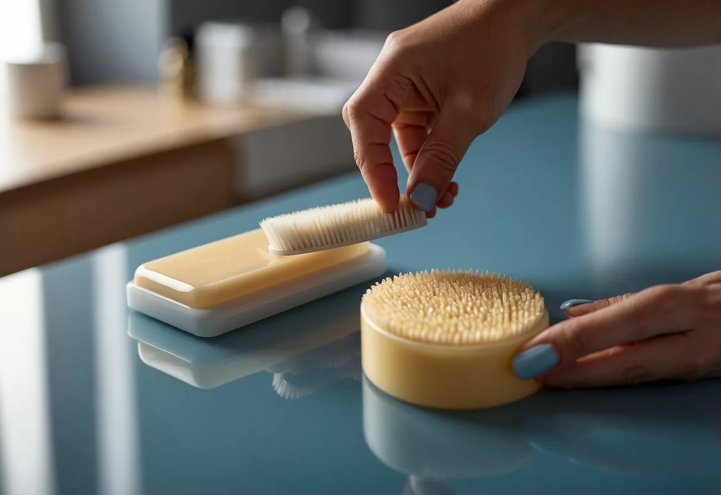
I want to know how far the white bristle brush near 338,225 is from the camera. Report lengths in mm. 628 millimetres, roughly.
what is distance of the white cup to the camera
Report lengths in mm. It's 1330 millimetres away.
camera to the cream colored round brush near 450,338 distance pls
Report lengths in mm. The camera is 532 millimetres from the cream colored round brush near 450,338.
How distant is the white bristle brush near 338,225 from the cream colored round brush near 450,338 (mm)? My estimate is 121 millimetres.
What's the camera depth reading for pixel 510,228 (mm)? About 765 millimetres.
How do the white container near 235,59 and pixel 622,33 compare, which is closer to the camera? Pixel 622,33 is in front.
